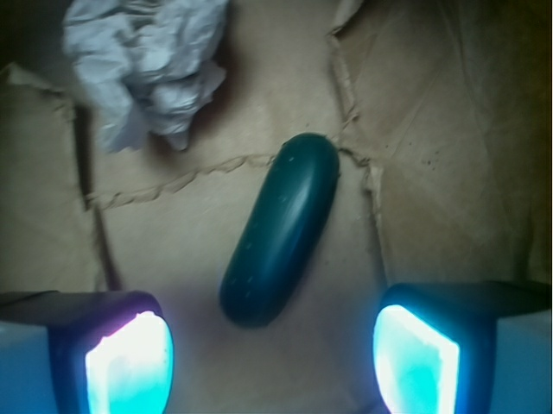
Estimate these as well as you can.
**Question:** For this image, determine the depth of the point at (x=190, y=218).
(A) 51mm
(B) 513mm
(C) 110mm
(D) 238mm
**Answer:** (C) 110mm

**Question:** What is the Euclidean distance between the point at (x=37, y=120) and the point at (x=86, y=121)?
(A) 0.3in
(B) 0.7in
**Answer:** (B) 0.7in

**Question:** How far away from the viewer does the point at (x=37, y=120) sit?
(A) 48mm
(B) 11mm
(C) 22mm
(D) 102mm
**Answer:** (D) 102mm

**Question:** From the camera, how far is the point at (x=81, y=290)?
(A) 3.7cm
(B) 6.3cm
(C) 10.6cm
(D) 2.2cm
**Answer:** (C) 10.6cm

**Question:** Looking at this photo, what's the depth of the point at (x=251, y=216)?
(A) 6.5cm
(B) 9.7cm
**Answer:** (B) 9.7cm

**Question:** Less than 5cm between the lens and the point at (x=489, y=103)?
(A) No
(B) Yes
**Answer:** (A) No

